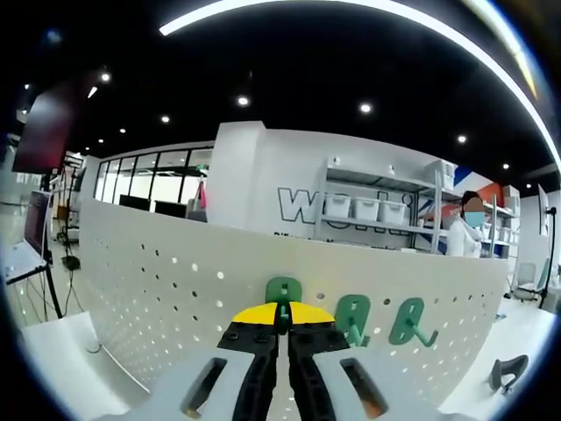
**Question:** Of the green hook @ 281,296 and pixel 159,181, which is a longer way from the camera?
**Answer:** pixel 159,181

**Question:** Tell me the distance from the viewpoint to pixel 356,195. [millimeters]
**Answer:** about 2456 millimeters

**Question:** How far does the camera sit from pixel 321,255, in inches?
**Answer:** about 4.8 inches

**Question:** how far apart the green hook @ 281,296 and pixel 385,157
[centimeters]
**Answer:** about 296.4 centimeters

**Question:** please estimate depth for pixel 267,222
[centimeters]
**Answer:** about 260.5 centimeters

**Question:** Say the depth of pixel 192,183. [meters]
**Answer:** about 3.369 meters

